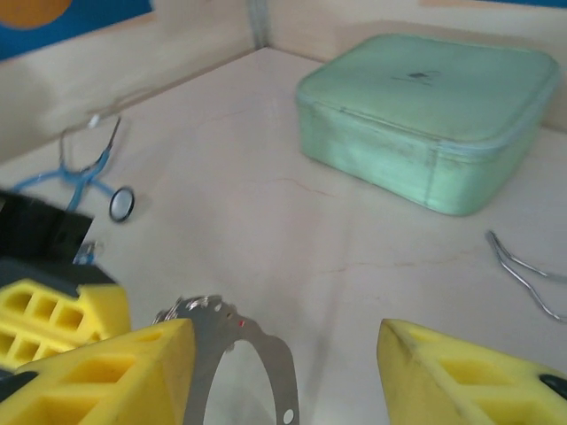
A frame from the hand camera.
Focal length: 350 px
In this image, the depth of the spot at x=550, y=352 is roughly 26.3 centimetres.
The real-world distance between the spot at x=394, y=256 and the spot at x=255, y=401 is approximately 18.5 centimetres.
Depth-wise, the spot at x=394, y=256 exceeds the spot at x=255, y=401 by 8.0 centimetres.
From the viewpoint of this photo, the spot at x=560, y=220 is 34.9 centimetres away.
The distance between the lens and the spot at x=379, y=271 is 33.5 centimetres.
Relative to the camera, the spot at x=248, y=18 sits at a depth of 81.1 centimetres.
